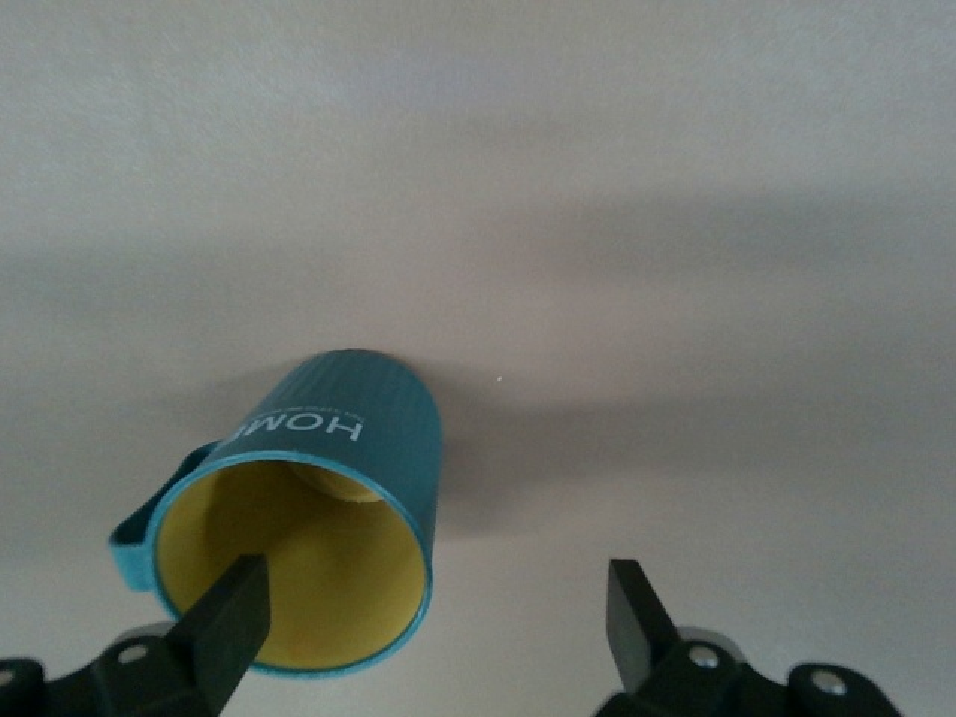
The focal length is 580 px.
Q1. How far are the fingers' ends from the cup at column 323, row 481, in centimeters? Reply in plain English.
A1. Distance from the claw tips to the cup at column 323, row 481 is estimated at 11.8 cm.

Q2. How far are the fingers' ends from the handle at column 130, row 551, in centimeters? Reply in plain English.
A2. Distance from the claw tips to the handle at column 130, row 551 is estimated at 10.6 cm.

